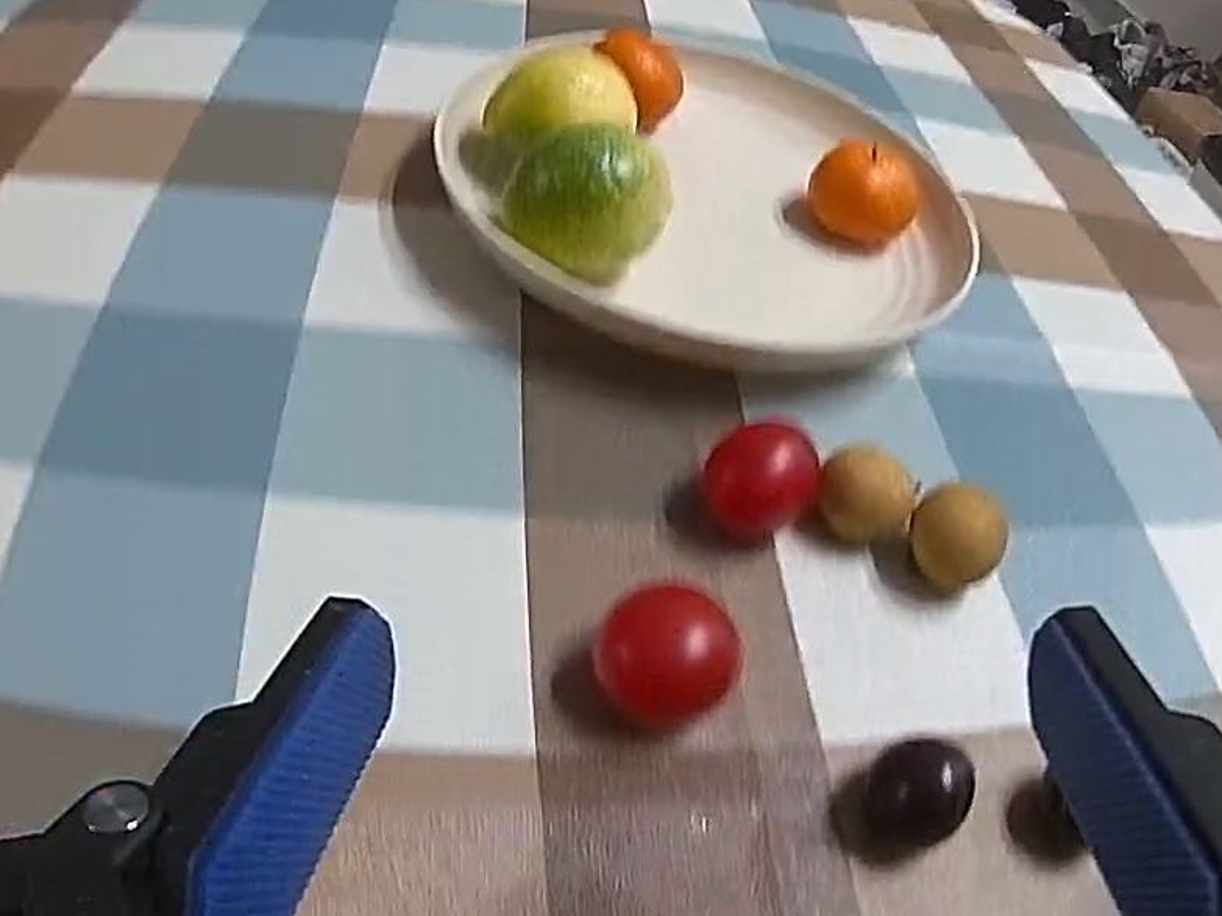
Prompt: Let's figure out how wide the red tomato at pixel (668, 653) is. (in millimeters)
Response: Just about 40mm.

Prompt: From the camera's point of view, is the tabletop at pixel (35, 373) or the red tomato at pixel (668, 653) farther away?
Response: Farther: the tabletop

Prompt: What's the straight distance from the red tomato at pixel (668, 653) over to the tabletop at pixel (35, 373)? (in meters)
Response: About 0.240m apart.

